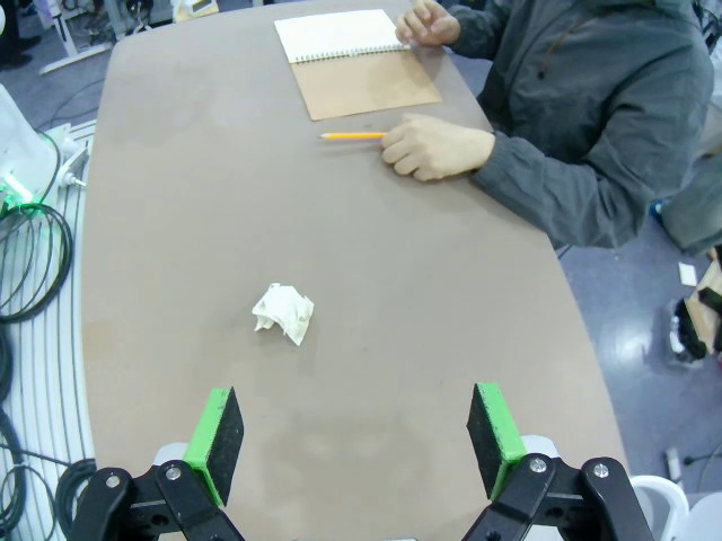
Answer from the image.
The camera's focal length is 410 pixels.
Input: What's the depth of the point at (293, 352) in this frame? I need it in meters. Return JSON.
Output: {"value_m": 0.418}
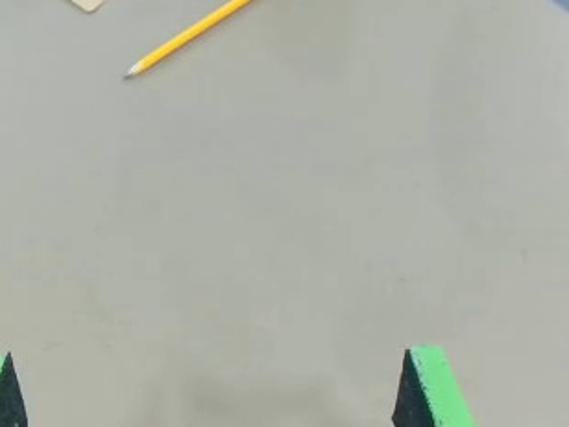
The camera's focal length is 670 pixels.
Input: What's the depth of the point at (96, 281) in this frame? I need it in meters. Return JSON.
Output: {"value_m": 0.436}
